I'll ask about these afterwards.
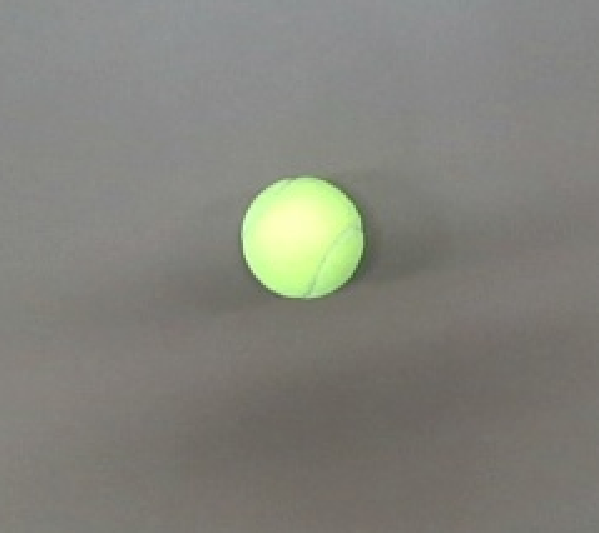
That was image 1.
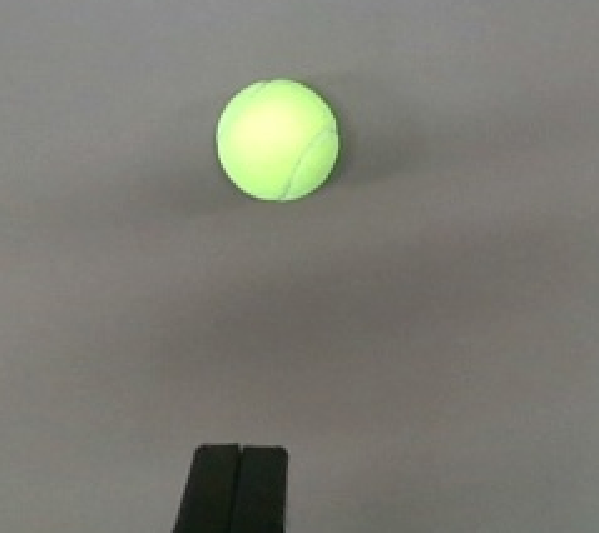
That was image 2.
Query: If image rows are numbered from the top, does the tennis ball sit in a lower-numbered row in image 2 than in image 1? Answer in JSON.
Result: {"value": "yes"}
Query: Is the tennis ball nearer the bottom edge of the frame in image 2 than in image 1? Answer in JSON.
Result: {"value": "no"}
